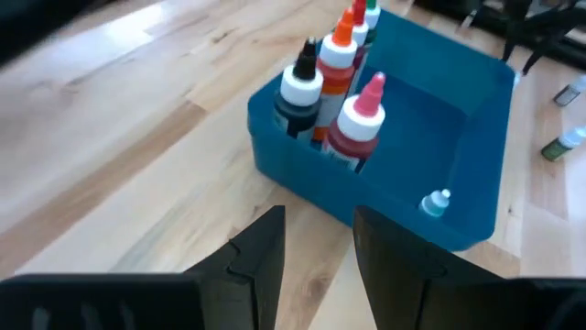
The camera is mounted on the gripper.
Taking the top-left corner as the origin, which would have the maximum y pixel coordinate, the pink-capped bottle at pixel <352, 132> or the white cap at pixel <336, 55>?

the pink-capped bottle

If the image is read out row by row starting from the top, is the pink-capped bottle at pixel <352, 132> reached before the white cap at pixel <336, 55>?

no

